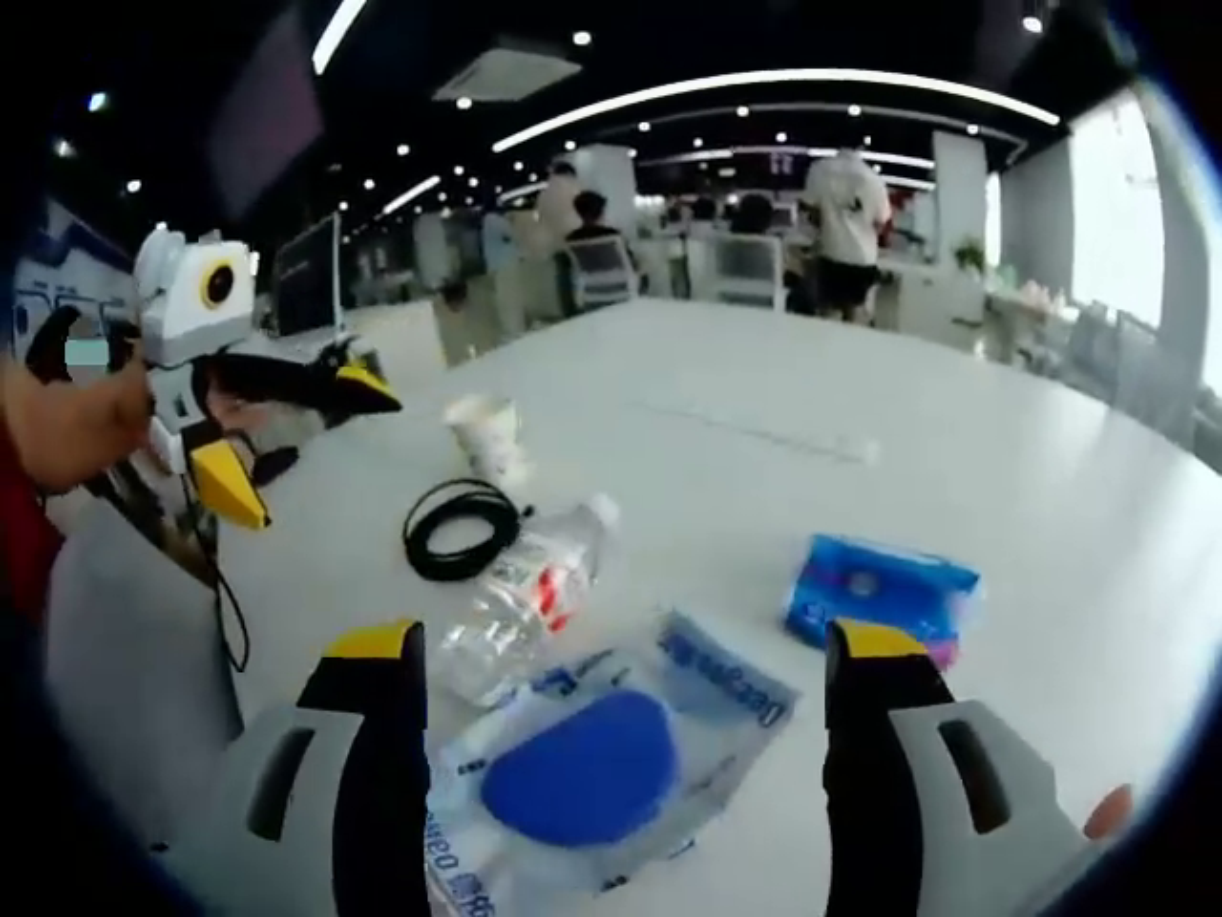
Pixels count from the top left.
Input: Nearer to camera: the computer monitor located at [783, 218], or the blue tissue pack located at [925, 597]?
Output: The blue tissue pack is closer to the camera.
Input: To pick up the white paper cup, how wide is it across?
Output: Approximately 6.0 cm.
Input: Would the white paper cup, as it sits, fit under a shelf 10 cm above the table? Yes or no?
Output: yes
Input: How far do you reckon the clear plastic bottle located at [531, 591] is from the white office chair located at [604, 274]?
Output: approx 287.4 cm
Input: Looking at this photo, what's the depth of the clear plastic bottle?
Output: Roughly 22.1 cm from the viewpoint.
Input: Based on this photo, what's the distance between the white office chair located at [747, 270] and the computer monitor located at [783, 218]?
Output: Around 86.0 cm, point to point.
